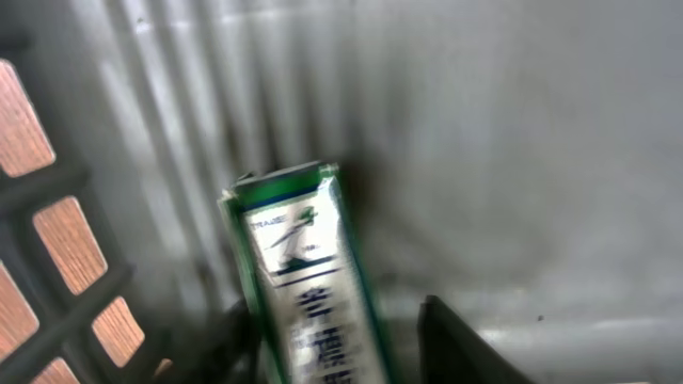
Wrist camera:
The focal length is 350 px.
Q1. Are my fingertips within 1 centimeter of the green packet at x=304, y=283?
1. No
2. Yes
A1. 1

